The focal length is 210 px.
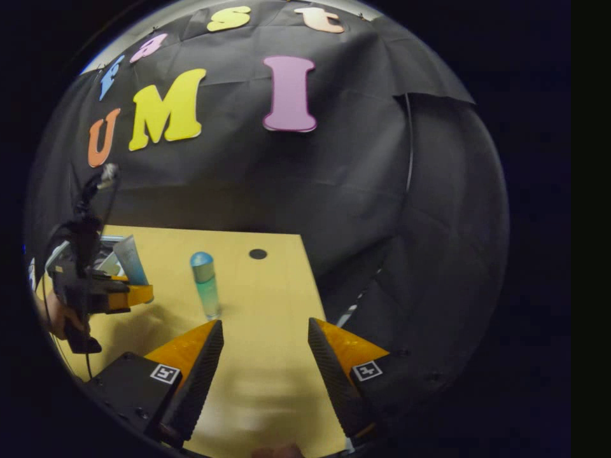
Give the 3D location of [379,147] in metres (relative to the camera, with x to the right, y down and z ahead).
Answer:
(0.320, -0.380, 0.771)

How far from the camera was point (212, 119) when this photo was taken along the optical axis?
61.1 centimetres

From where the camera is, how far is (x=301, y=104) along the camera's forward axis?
632 millimetres

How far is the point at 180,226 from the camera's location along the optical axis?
30.12 inches

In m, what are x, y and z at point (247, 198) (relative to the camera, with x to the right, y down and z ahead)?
(-0.212, -0.136, 0.766)

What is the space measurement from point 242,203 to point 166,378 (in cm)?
76.8

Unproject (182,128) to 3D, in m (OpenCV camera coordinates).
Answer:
(-0.426, -0.447, 0.603)

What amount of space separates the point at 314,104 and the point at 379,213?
58.0 centimetres

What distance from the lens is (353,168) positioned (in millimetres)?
791

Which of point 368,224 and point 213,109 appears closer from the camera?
point 213,109

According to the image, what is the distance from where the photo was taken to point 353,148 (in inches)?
29.75

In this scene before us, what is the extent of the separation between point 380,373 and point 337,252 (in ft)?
2.927

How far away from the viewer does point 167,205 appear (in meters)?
0.713

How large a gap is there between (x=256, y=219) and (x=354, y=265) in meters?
0.550

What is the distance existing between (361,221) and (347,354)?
2.792 feet

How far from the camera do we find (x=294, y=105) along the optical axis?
0.630 m

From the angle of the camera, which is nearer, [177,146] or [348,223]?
[177,146]

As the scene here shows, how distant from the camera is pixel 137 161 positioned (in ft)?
1.998

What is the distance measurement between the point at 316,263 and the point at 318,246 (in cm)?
10.2

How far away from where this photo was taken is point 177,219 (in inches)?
29.52

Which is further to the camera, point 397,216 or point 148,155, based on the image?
point 397,216
